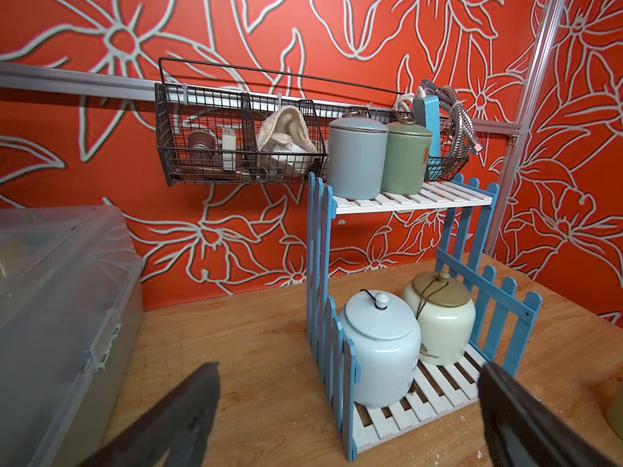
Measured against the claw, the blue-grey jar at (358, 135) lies right.
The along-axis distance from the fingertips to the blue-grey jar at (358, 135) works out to 257 millimeters.
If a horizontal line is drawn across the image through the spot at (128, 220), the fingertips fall below it.
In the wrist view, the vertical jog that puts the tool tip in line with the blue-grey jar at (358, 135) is 38 millimeters up.
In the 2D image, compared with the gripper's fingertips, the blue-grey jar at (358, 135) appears higher.
